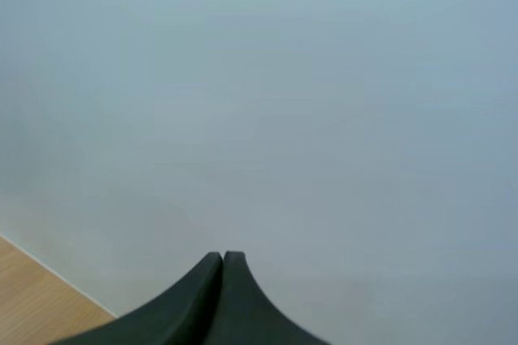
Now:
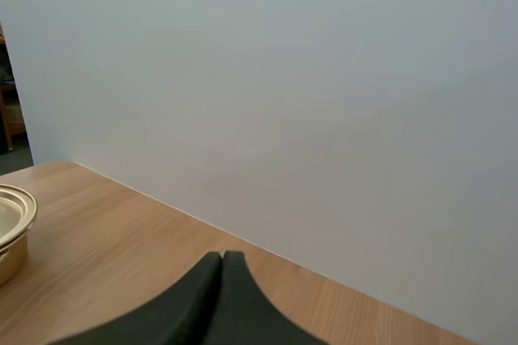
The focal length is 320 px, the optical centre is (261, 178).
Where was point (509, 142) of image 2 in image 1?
out of view
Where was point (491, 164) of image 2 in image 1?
out of view
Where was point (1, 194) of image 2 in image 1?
out of view
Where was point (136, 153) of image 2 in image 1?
[45, 233]
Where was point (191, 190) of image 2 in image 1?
[107, 286]
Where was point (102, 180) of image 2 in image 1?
[16, 249]
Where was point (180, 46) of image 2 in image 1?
[62, 141]
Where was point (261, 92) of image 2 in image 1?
[161, 221]
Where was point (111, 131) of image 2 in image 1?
[15, 203]
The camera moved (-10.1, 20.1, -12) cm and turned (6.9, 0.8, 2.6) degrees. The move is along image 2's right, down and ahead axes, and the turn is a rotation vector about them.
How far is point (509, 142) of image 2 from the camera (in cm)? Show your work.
In image 1: out of view, so can't triangulate
Depth ≈ 32.9 cm
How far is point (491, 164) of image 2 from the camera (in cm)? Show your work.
In image 1: out of view, so can't triangulate
Depth ≈ 34.3 cm
